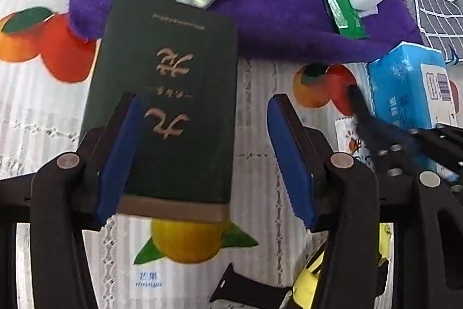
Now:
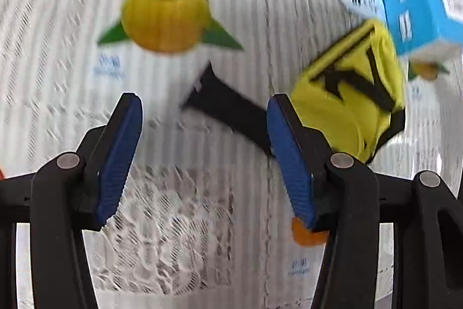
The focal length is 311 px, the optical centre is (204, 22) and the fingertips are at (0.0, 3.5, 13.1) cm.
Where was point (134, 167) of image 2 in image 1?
out of view
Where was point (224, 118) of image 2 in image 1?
[243, 301]
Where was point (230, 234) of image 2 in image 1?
out of view
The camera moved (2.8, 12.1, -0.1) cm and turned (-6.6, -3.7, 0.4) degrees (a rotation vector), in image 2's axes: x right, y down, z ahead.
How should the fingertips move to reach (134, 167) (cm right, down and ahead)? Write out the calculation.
Same point in image 1: out of view, so can't triangulate
Depth by eye ≈ 14.9 cm
Right of the camera ≈ -3.7 cm
Down from the camera ≈ 7.7 cm
From the fingertips = (right, down, depth) − fingertips = (-3.7, 7.7, 14.9) − (0.0, 3.5, 13.1) = (-3.7, 4.2, 1.8) cm
Between the fingers? no
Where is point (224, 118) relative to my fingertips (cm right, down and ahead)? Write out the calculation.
Same point in image 1: (243, 301)
Lens distortion: too large to triangulate
Depth by eye ≈ 17.2 cm
Right of the camera ≈ 1.1 cm
Down from the camera ≈ 5.5 cm
From the fingertips = (right, down, depth) − fingertips = (1.1, 5.5, 17.2) − (0.0, 3.5, 13.1) = (1.1, 2.0, 4.1) cm
Between the fingers? no
